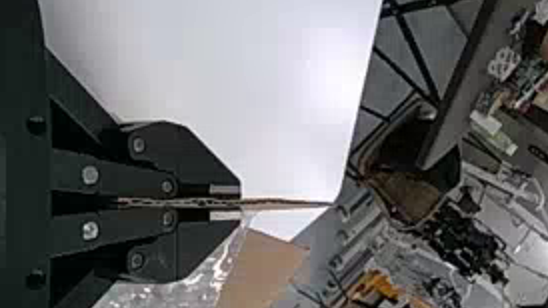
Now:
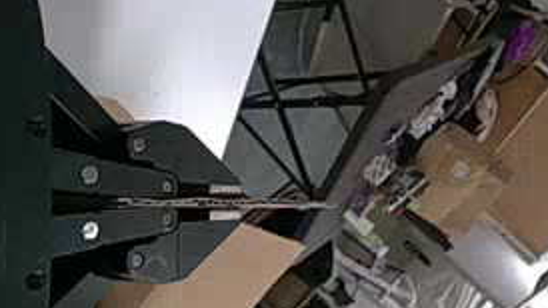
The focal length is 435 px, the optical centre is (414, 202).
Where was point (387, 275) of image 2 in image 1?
[513, 179]
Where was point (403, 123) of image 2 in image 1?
[526, 8]
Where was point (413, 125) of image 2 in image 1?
[537, 9]
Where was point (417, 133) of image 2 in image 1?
[541, 18]
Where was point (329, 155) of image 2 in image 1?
[450, 58]
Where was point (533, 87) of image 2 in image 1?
out of view
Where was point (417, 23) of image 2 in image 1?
out of view
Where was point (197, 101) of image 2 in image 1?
out of view
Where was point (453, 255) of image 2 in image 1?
out of view
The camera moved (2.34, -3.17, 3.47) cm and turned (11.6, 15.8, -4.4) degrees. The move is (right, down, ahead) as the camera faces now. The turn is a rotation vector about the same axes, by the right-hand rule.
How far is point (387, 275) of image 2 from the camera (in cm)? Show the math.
Same point in image 1: (513, 179)
Lens distortion: small
Corrected for the turn = (513, 179) rotated by (-11.6, -15.8, 4.4) degrees = (390, 271)
Parallax in y = 271 − 275 = -4 px, too small to triangulate
Depth by eye ≈ 356.8 cm
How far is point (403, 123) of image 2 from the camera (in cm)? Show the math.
Same point in image 1: (526, 8)
Lens distortion: small
Corrected for the turn = (526, 8) rotated by (-11.6, -15.8, 4.4) degrees = (410, 115)
Parallax in y = 115 − 123 = -8 px, too small to triangulate
Depth by eye ≈ 118.7 cm
